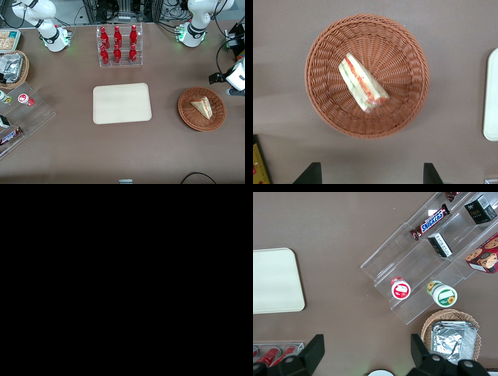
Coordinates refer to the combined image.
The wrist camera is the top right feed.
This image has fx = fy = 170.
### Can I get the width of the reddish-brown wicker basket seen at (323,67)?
11.4 inches

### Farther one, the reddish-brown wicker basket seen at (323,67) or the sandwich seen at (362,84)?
The reddish-brown wicker basket

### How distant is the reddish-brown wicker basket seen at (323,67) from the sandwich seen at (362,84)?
5.3 inches

